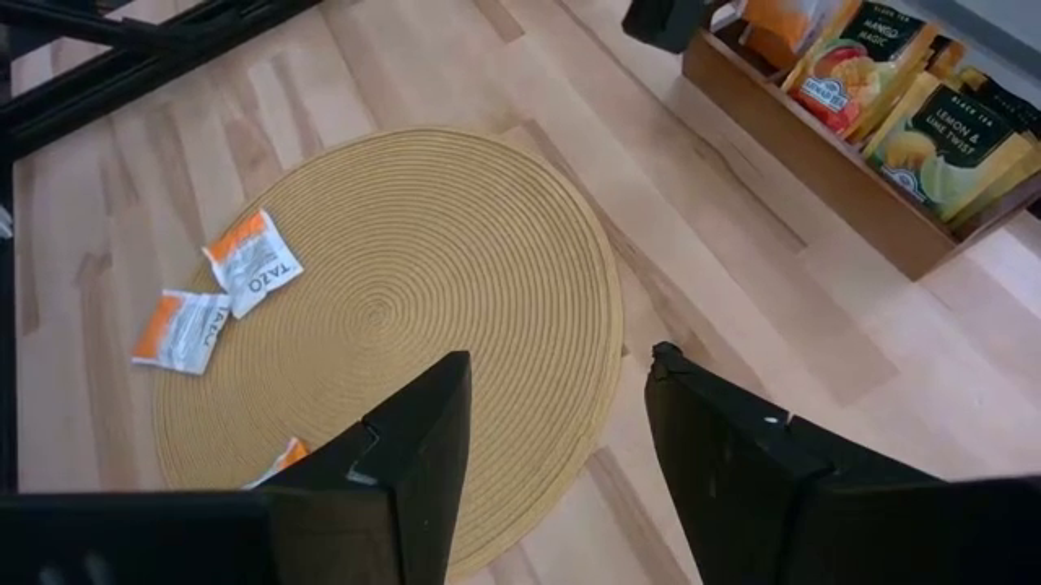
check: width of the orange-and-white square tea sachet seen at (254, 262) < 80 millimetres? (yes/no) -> yes
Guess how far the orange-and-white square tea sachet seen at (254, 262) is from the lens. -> 437 millimetres
